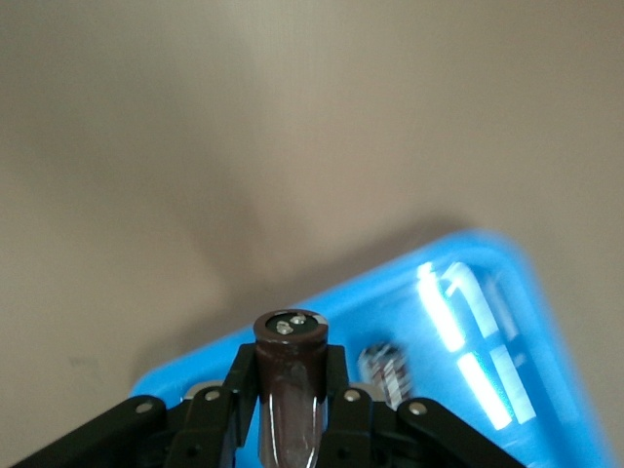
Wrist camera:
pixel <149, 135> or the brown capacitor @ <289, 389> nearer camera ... the brown capacitor @ <289, 389>
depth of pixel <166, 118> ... 243 mm
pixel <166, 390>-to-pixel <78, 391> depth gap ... 36 mm
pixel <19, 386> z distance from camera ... 263 mm
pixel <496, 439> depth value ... 251 mm
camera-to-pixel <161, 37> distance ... 238 mm
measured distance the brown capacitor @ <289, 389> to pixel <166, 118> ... 188 mm
